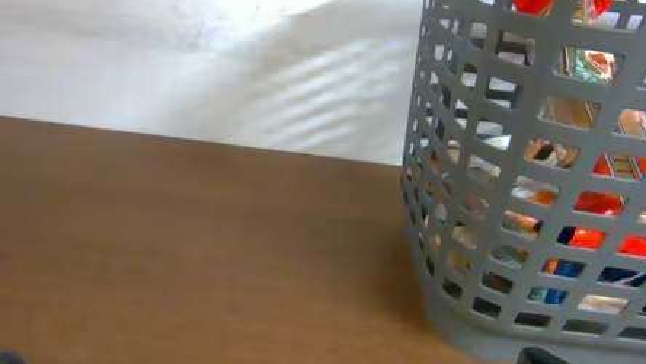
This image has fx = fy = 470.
- Depth-wise, which is further back, the container located at <453, 224> or the surface at <66, 155>? Answer in a sentence.
- The surface at <66, 155> sits farther back.
- What's the depth of the surface at <298, 137> in this frame? Report lengths in inches. No need to be exact. Tell me briefly.
- Roughly 24 inches from the viewpoint.
- What's the depth of the surface at <157, 124> in this frame? Report lengths in inches. No need to be exact. Tell me briefly.
- Estimated at 24 inches.
